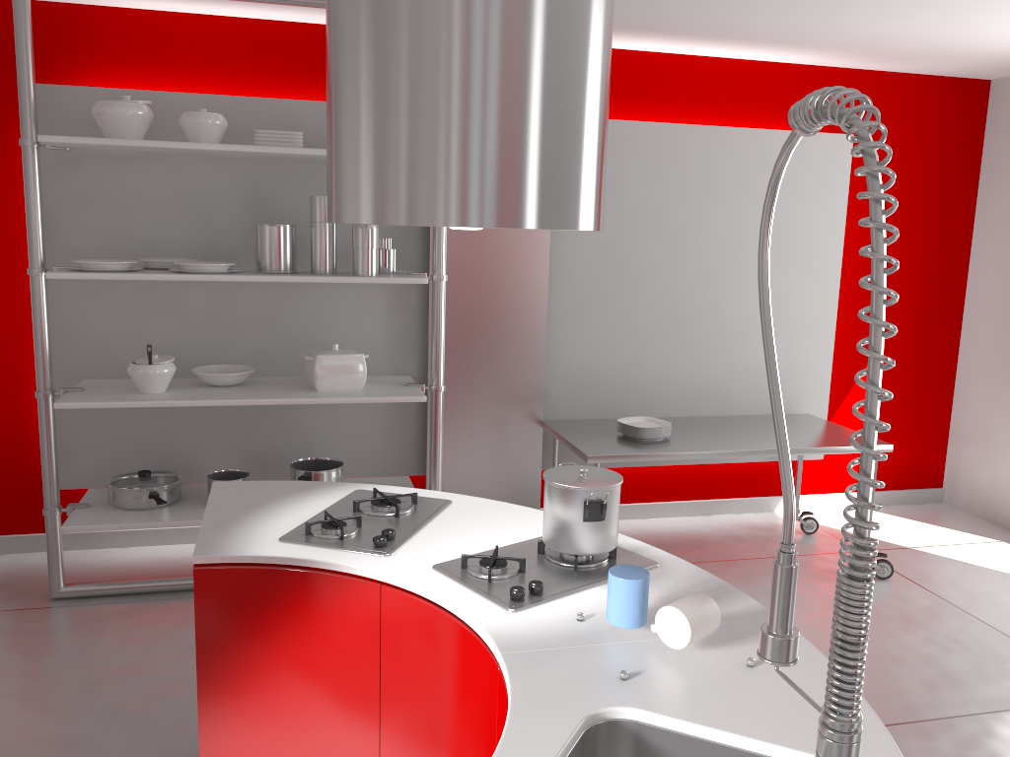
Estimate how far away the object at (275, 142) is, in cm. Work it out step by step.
Endpoints: (254, 141), (303, 144)
Physical span: about 20.9 cm
Span in pixels = sqrt((303 - 254)^2 + (144 - 141)^2) = 49 px
Focal length: about 870 px
Distance = focal length * physical span / span in pixels = 870 * 20.9 / 49 = 371.1 cm
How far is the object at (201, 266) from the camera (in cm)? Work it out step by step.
Endpoints: (175, 266), (234, 266)
Physical span: about 24.4 cm
Span in pixels = 234 - 175 = 59 px
Distance = focal length * physical span / span in pixels = 870 * 24.4 / 59 = 359.8 cm
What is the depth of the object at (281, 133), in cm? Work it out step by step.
Endpoints: (253, 132), (302, 134)
Physical span: about 21.0 cm
Span in pixels = sqrt((302 - 253)^2 + (134 - 132)^2) = 49 px
Distance = focal length * physical span / span in pixels = 870 * 21.0 / 49 = 372.9 cm
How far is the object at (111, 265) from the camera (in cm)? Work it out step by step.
Endpoints: (74, 265), (141, 265)
Physical span: about 27.0 cm
Span in pixels = 141 - 74 = 67 px
Distance = focal length * physical span / span in pixels = 870 * 27.0 / 67 = 350.6 cm
